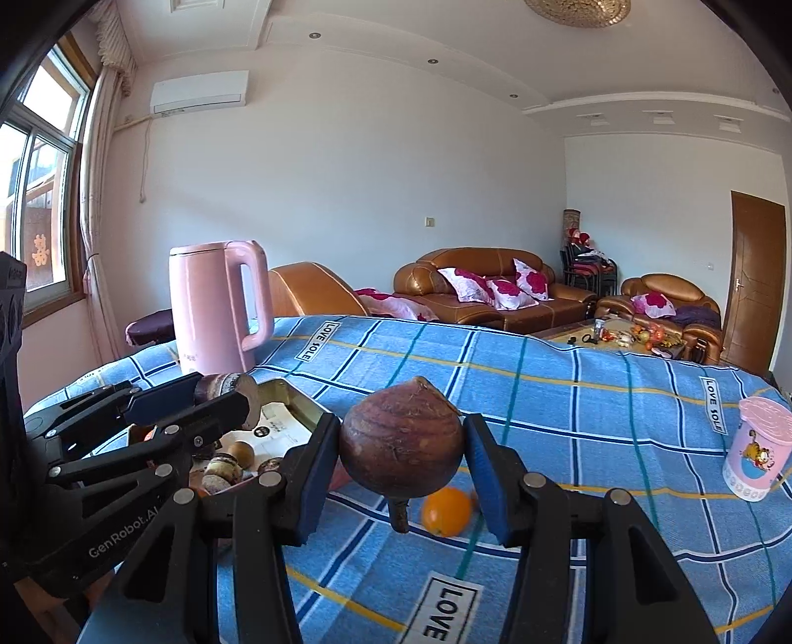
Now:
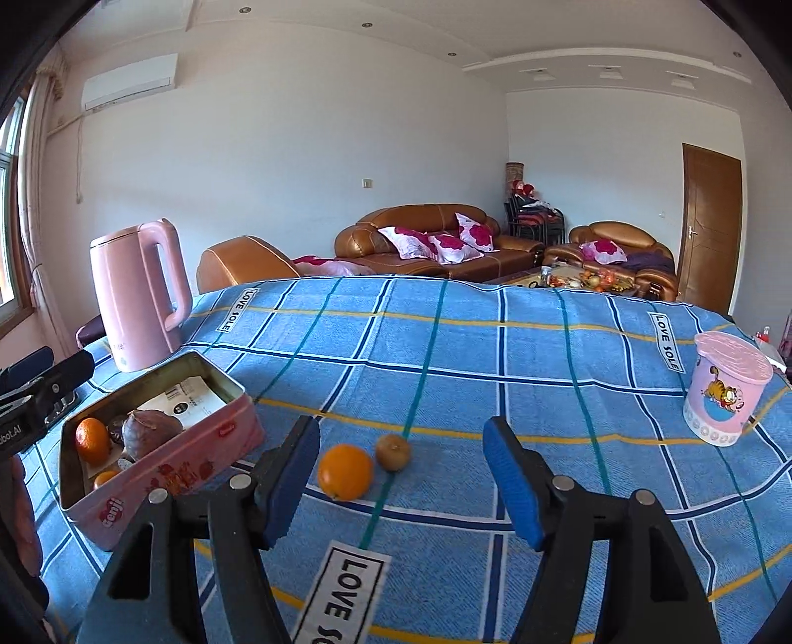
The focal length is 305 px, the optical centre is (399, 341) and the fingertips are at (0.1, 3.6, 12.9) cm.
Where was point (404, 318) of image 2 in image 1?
[488, 371]
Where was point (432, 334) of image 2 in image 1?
[514, 389]
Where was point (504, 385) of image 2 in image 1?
[576, 440]
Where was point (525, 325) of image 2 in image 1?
[595, 386]
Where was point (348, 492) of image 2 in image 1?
[449, 529]
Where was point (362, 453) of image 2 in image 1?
[462, 495]
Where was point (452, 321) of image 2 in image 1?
[531, 377]
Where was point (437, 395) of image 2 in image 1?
[519, 446]
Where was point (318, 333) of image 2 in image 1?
[404, 376]
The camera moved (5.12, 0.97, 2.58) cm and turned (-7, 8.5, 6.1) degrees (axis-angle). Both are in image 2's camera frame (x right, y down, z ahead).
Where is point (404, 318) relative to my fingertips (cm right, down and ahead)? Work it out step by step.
Match in image 1: (488, 371)
Lens distortion: too large to triangulate
Estimated depth ≈ 36.6 cm
Right of the camera = (x - centre x) × depth / focal length = (404 - 399) × 36.6 / 305 = 0.6 cm
Down from the camera = (y - centre y) × depth / focal length = (318 - 341) × 36.6 / 305 = -2.8 cm
From the fingertips = (right, down, depth) - fingertips = (0.6, -2.8, 36.6) - (0.1, 3.6, 12.9) = (0.5, -6.4, 23.7) cm
If I closed now, would that point be between the fingertips? no
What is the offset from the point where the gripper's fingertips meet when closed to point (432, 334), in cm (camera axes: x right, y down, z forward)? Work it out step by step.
Match in image 1: (514, 389)
Lens distortion: too large to triangulate
Estimated depth ≈ 34.5 cm
Right of the camera = (x - centre x) × depth / focal length = (432 - 399) × 34.5 / 305 = 3.7 cm
Down from the camera = (y - centre y) × depth / focal length = (334 - 341) × 34.5 / 305 = -0.8 cm
From the fingertips = (right, down, depth) - fingertips = (3.7, -0.8, 34.5) - (0.1, 3.6, 12.9) = (3.6, -4.4, 21.6) cm
If I closed now, would that point be between the fingertips? no
